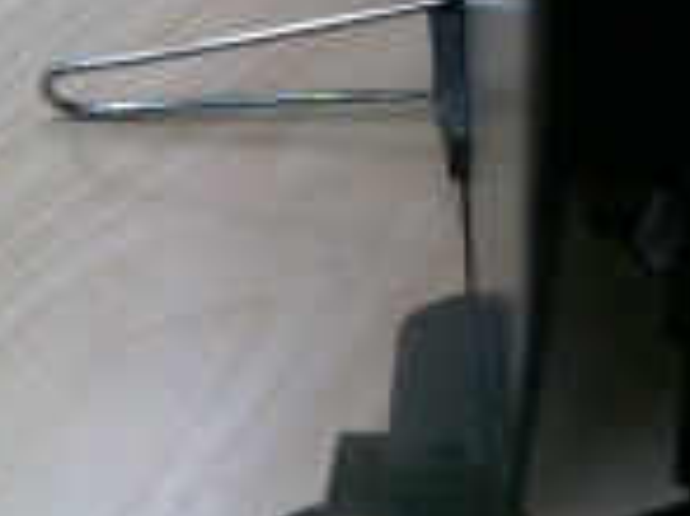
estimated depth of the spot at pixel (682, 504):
7 cm
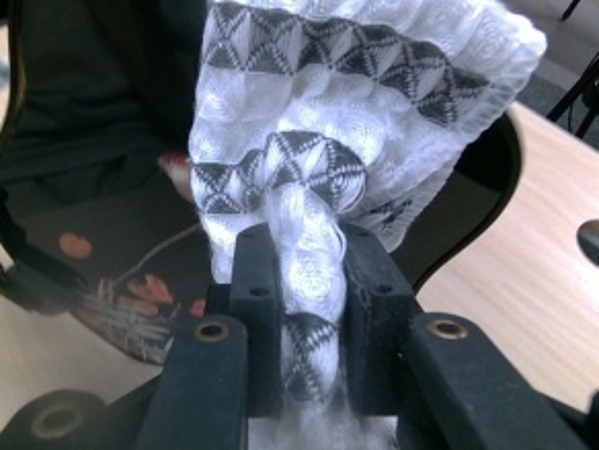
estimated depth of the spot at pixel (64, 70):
13 cm
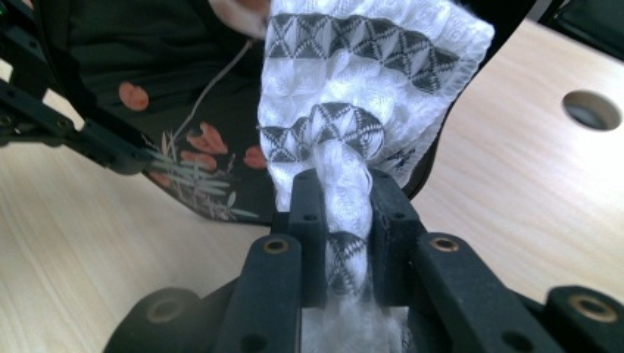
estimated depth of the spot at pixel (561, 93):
30 cm
